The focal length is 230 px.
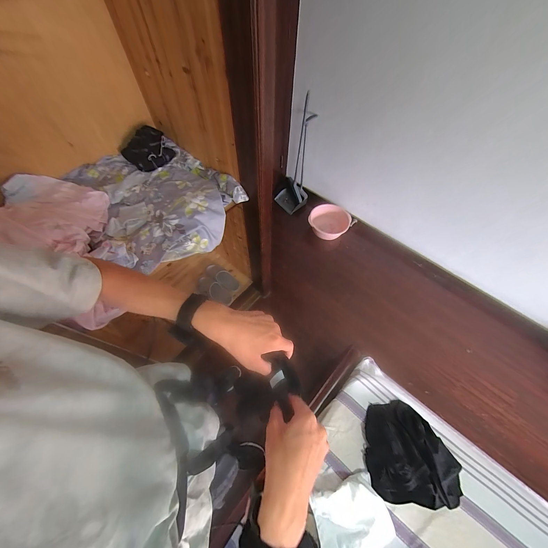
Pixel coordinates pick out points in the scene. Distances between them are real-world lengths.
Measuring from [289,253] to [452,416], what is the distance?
1.450 metres

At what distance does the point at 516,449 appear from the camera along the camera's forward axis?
125.5 cm

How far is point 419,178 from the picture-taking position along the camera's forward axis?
63.55 inches

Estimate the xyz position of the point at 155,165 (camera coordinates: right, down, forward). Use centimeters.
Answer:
(-48.0, -43.7, 94.2)

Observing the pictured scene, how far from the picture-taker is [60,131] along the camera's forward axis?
869 mm

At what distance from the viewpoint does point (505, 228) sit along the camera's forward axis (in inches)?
55.68

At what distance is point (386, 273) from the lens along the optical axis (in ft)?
5.720

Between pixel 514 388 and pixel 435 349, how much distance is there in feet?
1.737

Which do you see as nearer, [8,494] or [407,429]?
[8,494]

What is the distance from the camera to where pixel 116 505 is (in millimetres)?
251

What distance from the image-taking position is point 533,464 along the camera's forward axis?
49.02 inches

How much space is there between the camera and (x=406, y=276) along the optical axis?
1698mm

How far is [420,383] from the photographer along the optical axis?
1.319 meters

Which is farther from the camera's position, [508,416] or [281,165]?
[281,165]

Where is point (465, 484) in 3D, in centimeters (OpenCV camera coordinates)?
(67.8, 74.4, 82.6)

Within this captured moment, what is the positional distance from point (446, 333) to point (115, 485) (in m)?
1.760

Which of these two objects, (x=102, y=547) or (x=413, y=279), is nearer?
(x=102, y=547)

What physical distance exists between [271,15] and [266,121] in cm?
20.6

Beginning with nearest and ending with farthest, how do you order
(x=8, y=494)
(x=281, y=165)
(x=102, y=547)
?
1. (x=8, y=494)
2. (x=102, y=547)
3. (x=281, y=165)

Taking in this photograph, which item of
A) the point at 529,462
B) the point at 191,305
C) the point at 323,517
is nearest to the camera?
the point at 191,305

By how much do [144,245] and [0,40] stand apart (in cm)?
68.9

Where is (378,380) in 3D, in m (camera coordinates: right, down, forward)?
(0.459, 0.467, 1.022)

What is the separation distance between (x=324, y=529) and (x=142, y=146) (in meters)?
1.474
